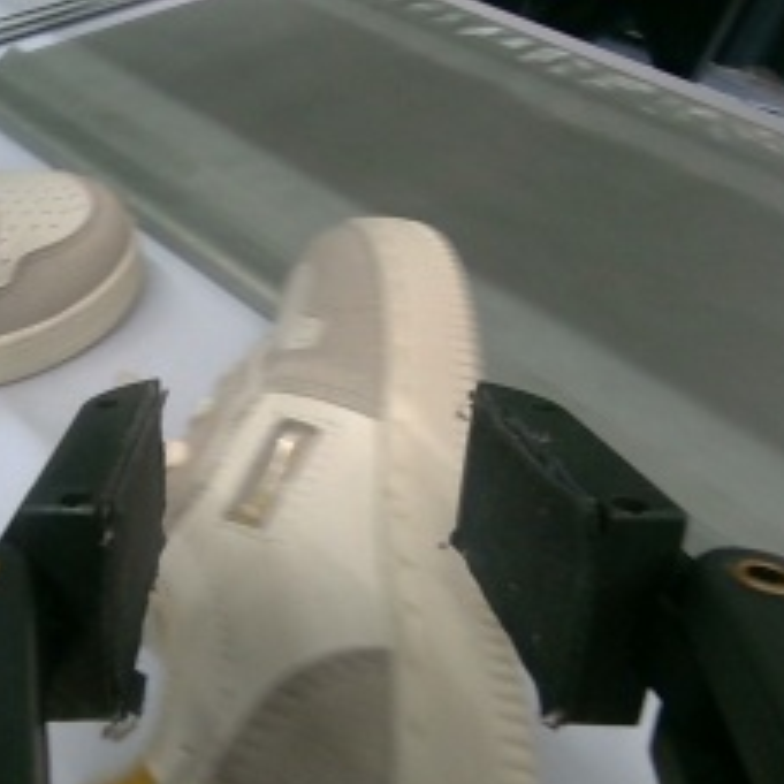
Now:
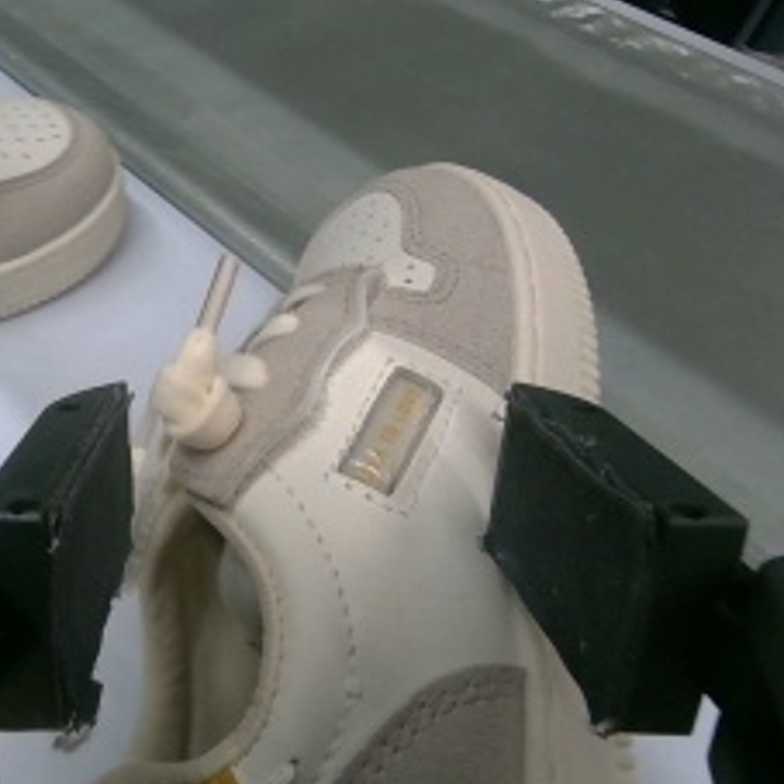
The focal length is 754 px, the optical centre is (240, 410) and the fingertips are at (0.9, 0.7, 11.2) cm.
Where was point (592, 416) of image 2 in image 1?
[550, 414]
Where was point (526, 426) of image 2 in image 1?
[488, 424]
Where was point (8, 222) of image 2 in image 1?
[40, 287]
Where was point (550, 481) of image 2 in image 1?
[508, 478]
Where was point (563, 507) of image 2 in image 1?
[520, 503]
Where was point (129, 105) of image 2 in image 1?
[136, 168]
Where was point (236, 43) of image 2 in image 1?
[230, 103]
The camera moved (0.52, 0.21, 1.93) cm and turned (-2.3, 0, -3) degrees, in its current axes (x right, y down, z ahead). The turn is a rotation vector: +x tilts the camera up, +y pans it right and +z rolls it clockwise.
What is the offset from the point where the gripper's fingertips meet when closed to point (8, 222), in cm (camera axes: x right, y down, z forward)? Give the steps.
Match in image 1: (40, 287)
Lens distortion: small
With the camera's turn undone = (40, 287) rotated by (2.3, 0, 3) degrees = (46, 245)
Parallax in x = 46 − 8 = 38 px
Pixels from centre = 46 − 240 = -194 px
Depth = (focal length × move right − pixels from centre × move ahead) ÷ parallax = (754 × 0.52 − (-194) × 1.93) ÷ 38 = (392.08 − (-374.42)) ÷ 38 = 766.5 ÷ 38 = 20.2 cm
Right of the camera = (x − centre x) × depth ÷ focal length = (8 − 240) × 20.2 ÷ 754 = -6.2 cm
Down from the camera = (y − centre y) × depth ÷ focal length = (222 − 410) × 20.2 ÷ 754 = -5.0 cm
From the fingertips = (right, down, depth) − fingertips = (-6.2, -5.0, 20.2) − (0.9, 0.7, 11.2) = (-7.1, -5.7, 9.0) cm
Between the fingers? no
